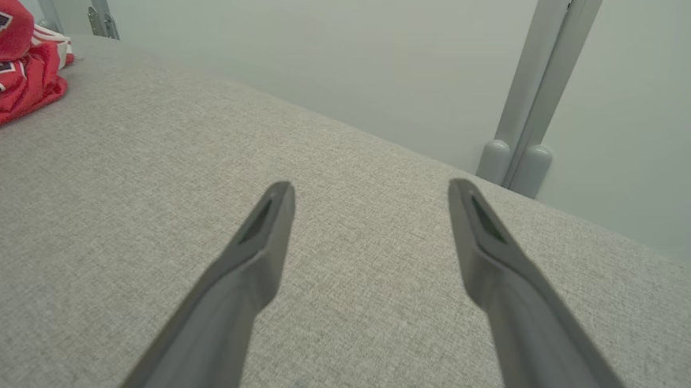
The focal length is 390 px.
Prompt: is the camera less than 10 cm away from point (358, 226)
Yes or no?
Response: No

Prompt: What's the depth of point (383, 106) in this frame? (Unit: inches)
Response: 25.3 in

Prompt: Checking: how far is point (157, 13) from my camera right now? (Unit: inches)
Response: 32.2 in

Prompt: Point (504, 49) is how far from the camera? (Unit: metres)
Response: 0.494 m

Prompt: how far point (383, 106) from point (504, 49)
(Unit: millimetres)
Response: 214 mm

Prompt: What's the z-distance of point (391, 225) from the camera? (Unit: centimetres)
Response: 23.9 cm

